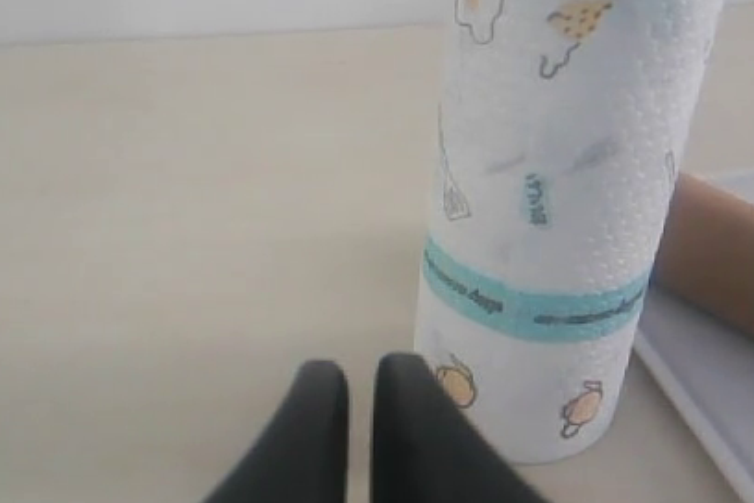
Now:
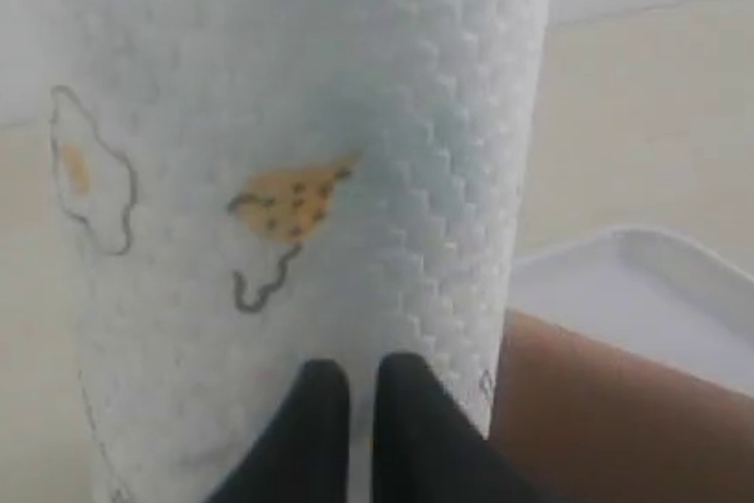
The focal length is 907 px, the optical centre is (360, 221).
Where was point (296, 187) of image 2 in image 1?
[583, 11]
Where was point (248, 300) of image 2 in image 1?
[546, 72]
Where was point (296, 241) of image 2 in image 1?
[577, 40]
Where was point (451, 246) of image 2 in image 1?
[660, 59]
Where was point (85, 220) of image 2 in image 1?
[470, 26]
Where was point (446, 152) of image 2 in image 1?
[665, 3]
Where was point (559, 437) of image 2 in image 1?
[727, 273]
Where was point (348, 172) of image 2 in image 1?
[610, 5]
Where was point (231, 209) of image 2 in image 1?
[548, 20]
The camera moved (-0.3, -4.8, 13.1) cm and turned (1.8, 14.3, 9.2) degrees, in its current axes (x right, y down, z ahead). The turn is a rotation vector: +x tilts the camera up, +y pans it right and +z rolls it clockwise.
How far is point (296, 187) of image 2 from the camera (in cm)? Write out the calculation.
Match in image 1: (583, 11)
Lens distortion: small
With the camera's turn undone = (583, 11) rotated by (-1.8, -14.3, -9.2) degrees = (320, 32)
Disparity in y = 32 - 187 = -155 px
Pixels from centre = 32 - 221 = -189 px
Depth = (focal length · move down - pixels from centre · move ahead) / disparity = (907 · (-4.8) - (-189) · 13.1) / (-155) = (-4353.6 - (-2475.9)) / (-155) = -1877.7 / (-155) = 12.1 cm
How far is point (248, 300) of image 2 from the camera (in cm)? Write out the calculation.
Match in image 1: (546, 72)
Lens distortion: small
With the camera's turn undone = (546, 72) rotated by (-1.8, -14.3, -9.2) degrees = (294, 94)
Disparity in y = 94 - 300 = -206 px
Pixels from centre = 94 - 221 = -127 px
Depth = (focal length · move down - pixels from centre · move ahead) / disparity = (907 · (-4.8) - (-127) · 13.1) / (-206) = (-4353.6 - (-1663.7)) / (-206) = -2689.9 / (-206) = 13.1 cm
